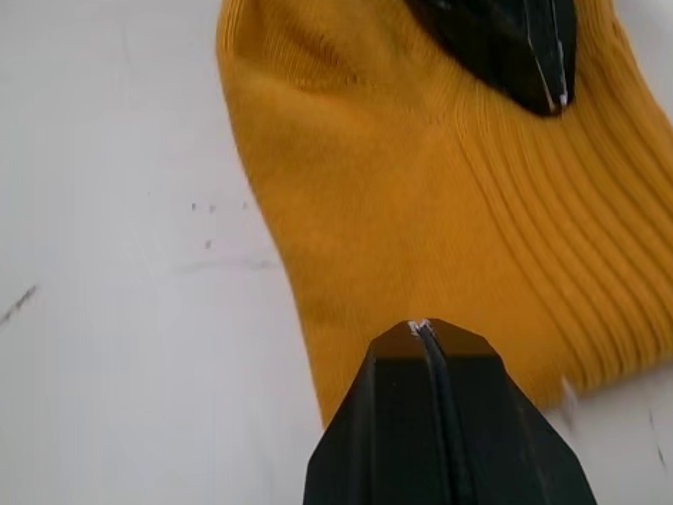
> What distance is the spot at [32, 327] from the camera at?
roughly 12.5 centimeters
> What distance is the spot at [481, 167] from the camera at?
roughly 12.2 centimeters
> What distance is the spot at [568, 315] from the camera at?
roughly 9.9 centimeters
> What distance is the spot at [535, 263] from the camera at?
roughly 10.7 centimeters
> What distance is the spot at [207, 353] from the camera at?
roughly 11.4 centimeters
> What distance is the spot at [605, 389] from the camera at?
roughly 9.7 centimeters
